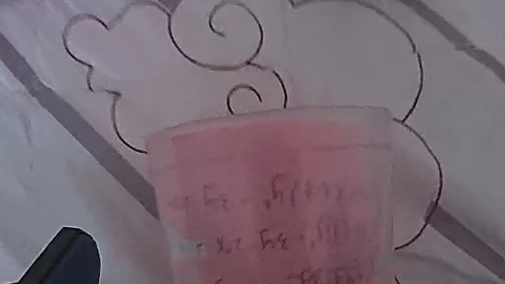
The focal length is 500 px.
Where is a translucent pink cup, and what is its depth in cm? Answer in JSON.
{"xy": [273, 204], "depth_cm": 10.6}
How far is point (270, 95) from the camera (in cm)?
17.4
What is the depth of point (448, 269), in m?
0.161
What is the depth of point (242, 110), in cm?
17.0
